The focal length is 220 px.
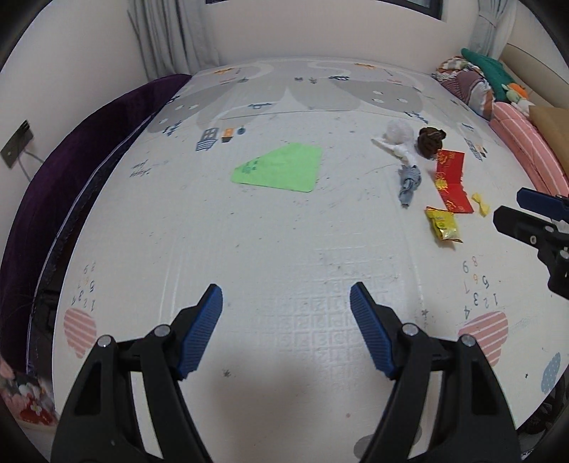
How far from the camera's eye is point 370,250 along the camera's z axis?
0.337 meters

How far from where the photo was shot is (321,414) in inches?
8.33

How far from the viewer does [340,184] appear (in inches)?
16.31

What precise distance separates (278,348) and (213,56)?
4.987 ft

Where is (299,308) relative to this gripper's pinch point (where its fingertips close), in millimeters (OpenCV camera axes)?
(20, 75, 167)

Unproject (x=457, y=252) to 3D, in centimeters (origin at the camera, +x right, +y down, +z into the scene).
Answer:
(32.8, 4.1, 32.0)

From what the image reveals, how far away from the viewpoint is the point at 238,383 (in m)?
0.242

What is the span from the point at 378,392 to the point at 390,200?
1.097 ft

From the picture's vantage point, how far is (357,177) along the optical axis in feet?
1.379

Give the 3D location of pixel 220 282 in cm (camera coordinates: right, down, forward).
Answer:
(-10.2, 7.9, 32.3)

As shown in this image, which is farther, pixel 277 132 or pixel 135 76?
pixel 135 76

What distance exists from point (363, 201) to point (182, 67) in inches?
52.88

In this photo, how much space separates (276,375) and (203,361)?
0.348 ft

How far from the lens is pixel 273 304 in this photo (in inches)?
11.90

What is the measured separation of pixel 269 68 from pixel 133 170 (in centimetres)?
82.0

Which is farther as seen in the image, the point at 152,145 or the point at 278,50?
the point at 278,50

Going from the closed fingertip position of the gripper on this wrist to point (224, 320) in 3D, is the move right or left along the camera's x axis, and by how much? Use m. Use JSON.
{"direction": "left", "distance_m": 0.089}

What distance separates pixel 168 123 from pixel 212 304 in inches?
31.50

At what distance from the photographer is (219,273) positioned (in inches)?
13.02

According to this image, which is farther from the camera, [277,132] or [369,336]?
[277,132]

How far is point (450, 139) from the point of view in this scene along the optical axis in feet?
1.619

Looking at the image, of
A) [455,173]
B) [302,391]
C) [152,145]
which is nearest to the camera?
[302,391]

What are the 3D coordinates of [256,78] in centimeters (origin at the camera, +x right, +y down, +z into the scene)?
(-12.9, -67.5, 79.2)

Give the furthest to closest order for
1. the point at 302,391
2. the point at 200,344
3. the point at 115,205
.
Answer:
the point at 115,205 > the point at 302,391 > the point at 200,344

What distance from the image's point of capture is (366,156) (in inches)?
17.67

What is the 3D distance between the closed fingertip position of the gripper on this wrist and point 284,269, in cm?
20.1

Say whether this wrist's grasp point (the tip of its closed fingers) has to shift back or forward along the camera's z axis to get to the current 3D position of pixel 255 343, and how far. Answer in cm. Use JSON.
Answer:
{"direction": "forward", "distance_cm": 14.2}
